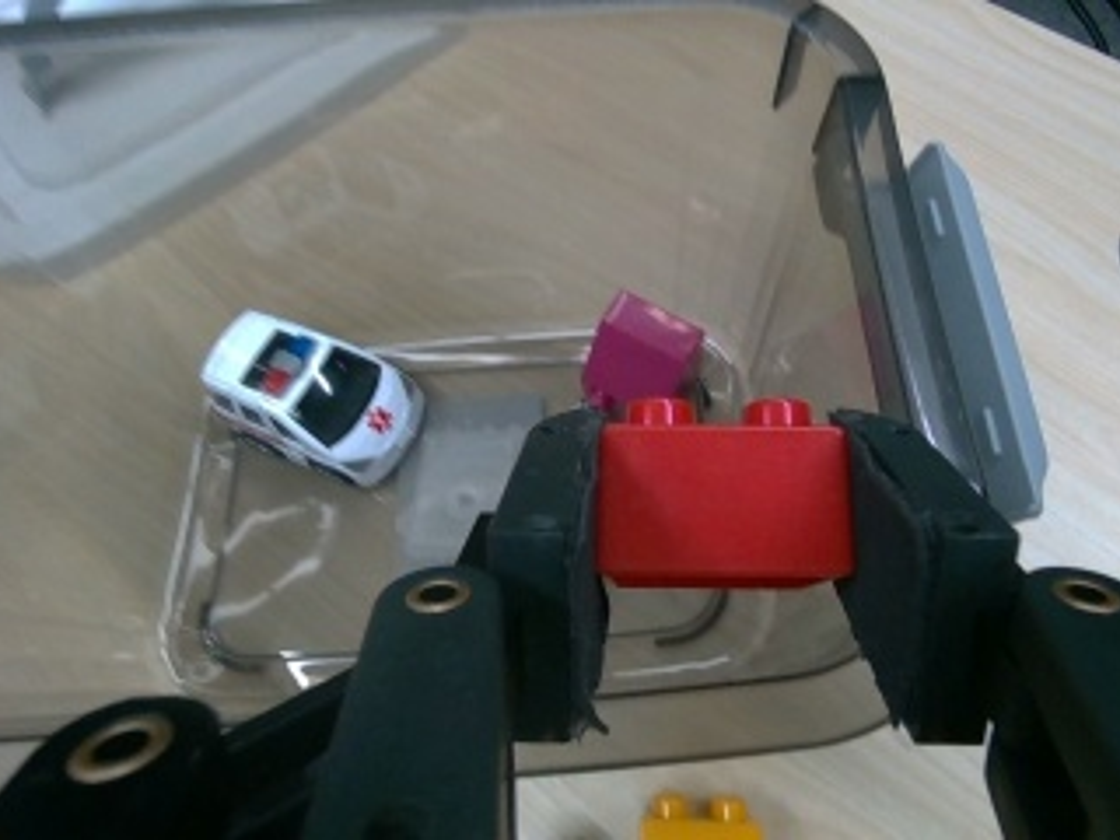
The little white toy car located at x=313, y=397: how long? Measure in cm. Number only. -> 6.6
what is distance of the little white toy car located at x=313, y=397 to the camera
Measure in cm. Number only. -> 23.5
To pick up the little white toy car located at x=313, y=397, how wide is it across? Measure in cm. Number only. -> 4.3
